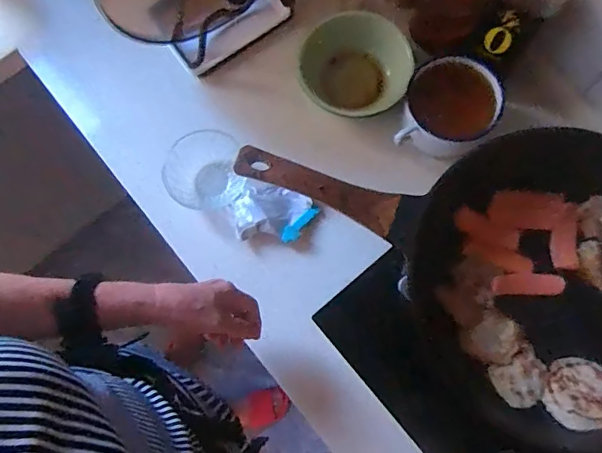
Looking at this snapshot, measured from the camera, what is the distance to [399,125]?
27.28 inches

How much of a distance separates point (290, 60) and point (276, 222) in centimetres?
27.3

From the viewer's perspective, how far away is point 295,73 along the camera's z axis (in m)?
0.74

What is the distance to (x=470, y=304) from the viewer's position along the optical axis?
22.46 inches

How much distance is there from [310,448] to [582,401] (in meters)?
0.98

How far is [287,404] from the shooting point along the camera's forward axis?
1395 mm

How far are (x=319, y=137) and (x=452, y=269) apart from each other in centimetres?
28.6

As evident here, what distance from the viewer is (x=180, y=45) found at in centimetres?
74.1

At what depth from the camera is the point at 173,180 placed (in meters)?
0.71

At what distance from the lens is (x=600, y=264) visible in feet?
1.88

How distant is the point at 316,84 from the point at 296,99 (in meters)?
0.05

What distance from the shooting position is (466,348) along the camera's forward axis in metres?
0.56

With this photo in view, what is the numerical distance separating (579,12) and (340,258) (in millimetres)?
443

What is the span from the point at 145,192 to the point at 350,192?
361mm

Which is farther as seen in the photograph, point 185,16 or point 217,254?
point 185,16

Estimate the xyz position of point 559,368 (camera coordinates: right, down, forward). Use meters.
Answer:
(0.311, 0.171, 0.553)

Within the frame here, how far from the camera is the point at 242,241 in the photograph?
26.59 inches

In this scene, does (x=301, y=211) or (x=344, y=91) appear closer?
(x=301, y=211)

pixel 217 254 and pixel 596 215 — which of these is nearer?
pixel 596 215

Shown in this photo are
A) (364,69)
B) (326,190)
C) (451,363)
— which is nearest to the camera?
(326,190)

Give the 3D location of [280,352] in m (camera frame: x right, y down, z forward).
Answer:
(-0.029, 0.178, 0.655)

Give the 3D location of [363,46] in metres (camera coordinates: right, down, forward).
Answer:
(0.099, -0.283, 0.726)

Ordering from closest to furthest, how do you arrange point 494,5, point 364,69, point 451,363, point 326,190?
point 326,190 → point 451,363 → point 494,5 → point 364,69
